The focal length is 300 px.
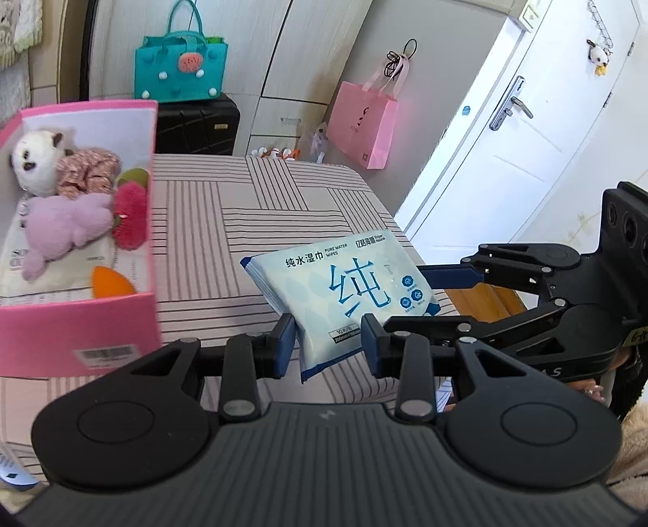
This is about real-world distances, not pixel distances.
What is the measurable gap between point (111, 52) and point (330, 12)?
836mm

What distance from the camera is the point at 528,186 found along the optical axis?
46.19 inches

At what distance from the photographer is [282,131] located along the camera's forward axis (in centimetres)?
129.9

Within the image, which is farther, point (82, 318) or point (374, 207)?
point (374, 207)

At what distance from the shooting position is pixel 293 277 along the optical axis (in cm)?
18.2

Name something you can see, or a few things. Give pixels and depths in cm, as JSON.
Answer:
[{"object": "striped bed", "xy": [243, 214], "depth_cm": 37.6}]

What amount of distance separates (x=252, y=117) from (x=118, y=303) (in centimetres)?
121.2

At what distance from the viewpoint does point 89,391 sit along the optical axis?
51 millimetres

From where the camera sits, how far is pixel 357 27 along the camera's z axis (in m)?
1.03

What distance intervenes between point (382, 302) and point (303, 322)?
0.06 meters

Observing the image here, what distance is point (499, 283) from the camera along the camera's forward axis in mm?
192

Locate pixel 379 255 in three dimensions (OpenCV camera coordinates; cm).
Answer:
(3.8, 0.4, 21.6)

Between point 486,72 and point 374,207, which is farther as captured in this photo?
point 486,72

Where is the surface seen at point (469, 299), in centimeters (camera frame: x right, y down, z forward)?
(78.1, 27.1, 150.2)

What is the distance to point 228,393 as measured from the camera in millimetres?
64

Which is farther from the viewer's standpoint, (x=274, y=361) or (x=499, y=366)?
(x=274, y=361)

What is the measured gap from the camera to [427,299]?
0.20 metres

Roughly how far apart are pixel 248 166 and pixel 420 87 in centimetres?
71.4
